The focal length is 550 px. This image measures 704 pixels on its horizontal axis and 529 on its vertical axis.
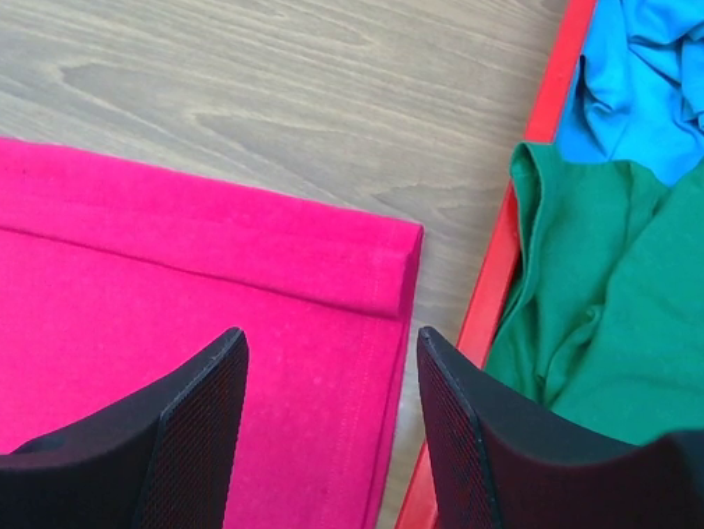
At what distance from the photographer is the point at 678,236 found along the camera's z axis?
0.250 m

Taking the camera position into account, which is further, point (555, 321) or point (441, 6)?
point (441, 6)

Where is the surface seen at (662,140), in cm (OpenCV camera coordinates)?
(18.5, -7.4, 32.3)

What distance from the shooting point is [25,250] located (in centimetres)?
33.7

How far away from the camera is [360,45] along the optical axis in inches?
14.85

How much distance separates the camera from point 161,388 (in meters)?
0.102

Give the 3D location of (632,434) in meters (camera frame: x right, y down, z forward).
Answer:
(0.117, 0.071, 0.226)

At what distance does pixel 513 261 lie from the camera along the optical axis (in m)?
0.243

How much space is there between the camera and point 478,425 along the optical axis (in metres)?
0.083

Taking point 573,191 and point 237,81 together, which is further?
point 237,81

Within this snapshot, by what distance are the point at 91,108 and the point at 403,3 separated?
0.750 ft

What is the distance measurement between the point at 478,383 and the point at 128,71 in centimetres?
36.4

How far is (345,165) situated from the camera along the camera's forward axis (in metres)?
0.348

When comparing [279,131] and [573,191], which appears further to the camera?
[279,131]

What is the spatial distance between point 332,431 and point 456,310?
0.320 feet

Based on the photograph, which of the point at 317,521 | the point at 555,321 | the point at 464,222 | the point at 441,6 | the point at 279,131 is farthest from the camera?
the point at 441,6

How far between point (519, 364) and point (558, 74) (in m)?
0.145

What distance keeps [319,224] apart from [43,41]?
252 millimetres

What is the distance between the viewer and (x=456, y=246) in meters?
0.328

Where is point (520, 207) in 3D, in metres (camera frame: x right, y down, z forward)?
(0.074, -0.025, 0.240)

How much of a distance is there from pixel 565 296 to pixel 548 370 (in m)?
0.036

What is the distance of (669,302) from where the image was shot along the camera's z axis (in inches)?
9.22

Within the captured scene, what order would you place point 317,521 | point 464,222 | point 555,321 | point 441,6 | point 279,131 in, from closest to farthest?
point 555,321, point 317,521, point 464,222, point 279,131, point 441,6
